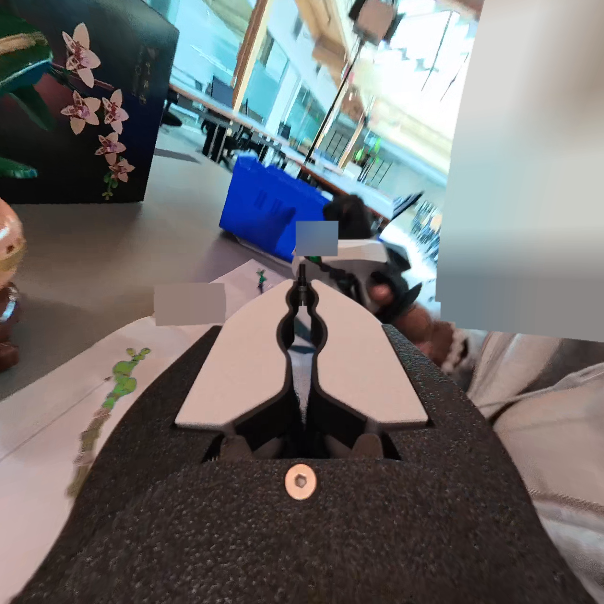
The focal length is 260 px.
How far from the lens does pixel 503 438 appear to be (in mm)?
210

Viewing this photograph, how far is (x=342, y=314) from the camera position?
0.10 m

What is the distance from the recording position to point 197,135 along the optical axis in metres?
3.91

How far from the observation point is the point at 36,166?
0.23 meters

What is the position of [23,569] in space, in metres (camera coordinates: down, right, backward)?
(0.093, -0.096, -0.090)

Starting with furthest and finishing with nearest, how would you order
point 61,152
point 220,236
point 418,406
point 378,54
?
1. point 378,54
2. point 220,236
3. point 61,152
4. point 418,406

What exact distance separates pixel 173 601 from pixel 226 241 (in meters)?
0.38

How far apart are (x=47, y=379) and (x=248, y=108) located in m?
5.73

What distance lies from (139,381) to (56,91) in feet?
0.80

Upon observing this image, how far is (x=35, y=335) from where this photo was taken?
0.15m

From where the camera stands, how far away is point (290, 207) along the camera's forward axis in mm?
362

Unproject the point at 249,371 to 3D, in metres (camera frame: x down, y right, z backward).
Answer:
(0.021, -0.015, -0.078)

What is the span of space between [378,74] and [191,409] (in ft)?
21.71

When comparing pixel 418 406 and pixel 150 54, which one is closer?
pixel 418 406

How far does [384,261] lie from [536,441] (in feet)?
0.54

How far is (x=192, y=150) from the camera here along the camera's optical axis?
76.3 centimetres

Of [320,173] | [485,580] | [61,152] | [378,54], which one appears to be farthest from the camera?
[378,54]

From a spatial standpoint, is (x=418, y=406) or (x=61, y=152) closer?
(x=418, y=406)

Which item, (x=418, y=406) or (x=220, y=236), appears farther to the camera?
(x=220, y=236)

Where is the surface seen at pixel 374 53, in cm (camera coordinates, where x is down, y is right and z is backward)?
(-443.5, 130.0, -465.4)

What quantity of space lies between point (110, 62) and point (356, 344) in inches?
12.74

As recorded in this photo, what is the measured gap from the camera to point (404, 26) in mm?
4058

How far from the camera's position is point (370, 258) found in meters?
0.15
